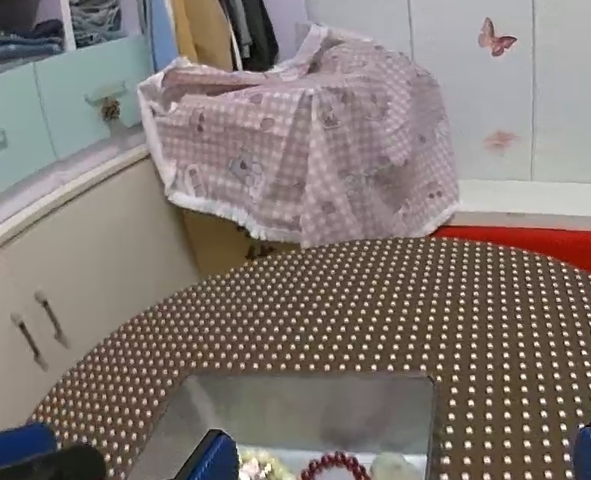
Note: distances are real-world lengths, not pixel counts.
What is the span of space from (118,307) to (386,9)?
1218mm

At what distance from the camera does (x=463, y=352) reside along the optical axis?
31.9 centimetres

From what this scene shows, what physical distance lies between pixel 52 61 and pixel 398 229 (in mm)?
975

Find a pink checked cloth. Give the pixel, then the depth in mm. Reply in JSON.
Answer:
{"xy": [303, 151], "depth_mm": 935}

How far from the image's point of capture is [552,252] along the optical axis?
1204 millimetres

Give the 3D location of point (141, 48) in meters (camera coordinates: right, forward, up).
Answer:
(-0.439, 1.158, 0.523)

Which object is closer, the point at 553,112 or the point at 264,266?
the point at 264,266

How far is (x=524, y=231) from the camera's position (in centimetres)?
123.2

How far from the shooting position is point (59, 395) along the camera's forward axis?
0.387 m

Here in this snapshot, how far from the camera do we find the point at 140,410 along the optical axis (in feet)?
1.127

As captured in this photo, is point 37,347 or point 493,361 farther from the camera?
point 37,347

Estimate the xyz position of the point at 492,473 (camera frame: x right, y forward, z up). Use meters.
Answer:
(0.106, 0.220, -0.130)

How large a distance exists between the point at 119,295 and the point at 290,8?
1.089 metres

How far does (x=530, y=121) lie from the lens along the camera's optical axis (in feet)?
4.562

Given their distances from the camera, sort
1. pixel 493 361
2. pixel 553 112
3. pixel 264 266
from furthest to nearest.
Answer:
pixel 553 112, pixel 264 266, pixel 493 361

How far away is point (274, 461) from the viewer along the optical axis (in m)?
0.259

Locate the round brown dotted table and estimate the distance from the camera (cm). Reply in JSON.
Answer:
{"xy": [523, 341], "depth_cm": 31.2}

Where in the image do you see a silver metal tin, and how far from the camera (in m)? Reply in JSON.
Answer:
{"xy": [288, 409], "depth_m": 0.249}

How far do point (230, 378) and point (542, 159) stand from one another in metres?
1.504

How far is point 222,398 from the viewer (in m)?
0.259
